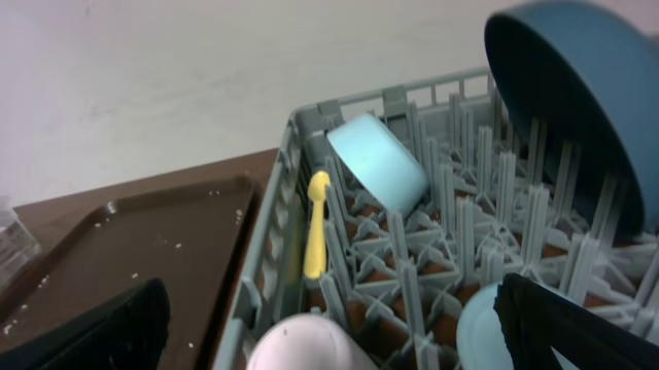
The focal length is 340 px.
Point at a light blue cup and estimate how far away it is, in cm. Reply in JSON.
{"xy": [484, 329], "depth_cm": 15.4}
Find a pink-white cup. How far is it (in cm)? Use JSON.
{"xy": [308, 347], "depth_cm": 16.7}
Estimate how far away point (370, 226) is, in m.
0.363
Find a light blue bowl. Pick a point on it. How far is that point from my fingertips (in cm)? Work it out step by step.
Where the fingertips would meet: at (325, 305), depth: about 9.5 cm
Light blue bowl: at (376, 159), depth: about 30.7 cm
Forward = object depth - fingertip depth = 30.7 - 9.5 = 21.2 cm
Right of the fingertips: about 4.6 cm
Down from the fingertips: about -5.6 cm
Total distance = sqrt(forward^2 + right^2 + down^2) = sqrt(21.2^2 + 4.6^2 + (-5.6)^2) = 22.4 cm
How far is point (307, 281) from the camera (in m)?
0.326
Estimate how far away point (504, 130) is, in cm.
45.0
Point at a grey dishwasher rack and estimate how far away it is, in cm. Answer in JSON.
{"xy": [270, 252], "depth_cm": 26.8}
